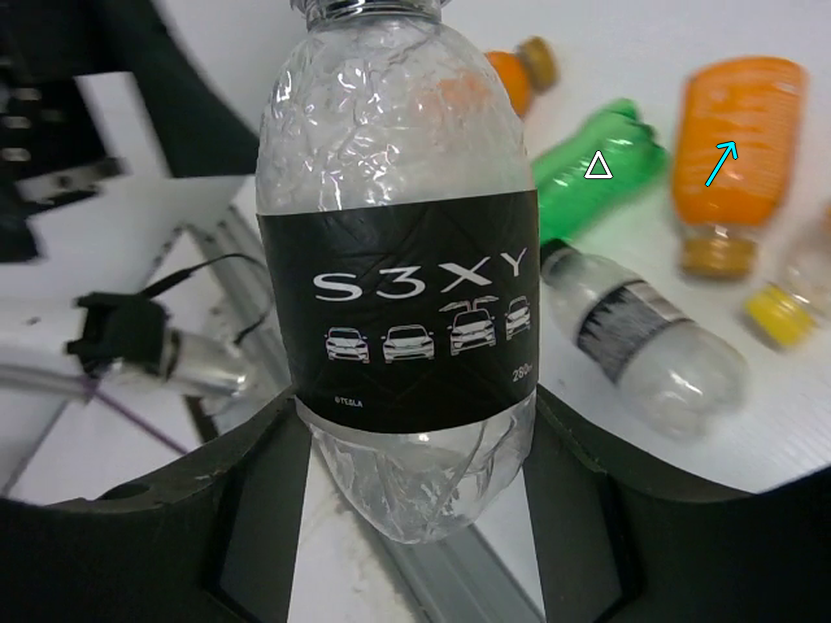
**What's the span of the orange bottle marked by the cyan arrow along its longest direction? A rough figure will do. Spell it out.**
One hundred twenty-two millimetres.

